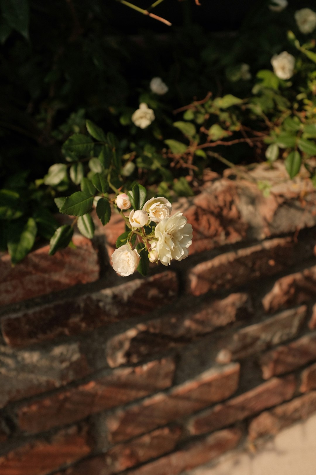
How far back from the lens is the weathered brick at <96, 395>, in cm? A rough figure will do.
~76 cm

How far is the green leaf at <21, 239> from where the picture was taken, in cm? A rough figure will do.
~64 cm

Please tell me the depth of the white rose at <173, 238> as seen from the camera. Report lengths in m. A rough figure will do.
~0.52 m

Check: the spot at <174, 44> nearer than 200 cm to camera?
yes

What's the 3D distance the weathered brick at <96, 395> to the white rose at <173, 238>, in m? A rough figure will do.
~0.34 m

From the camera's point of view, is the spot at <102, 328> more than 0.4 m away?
yes

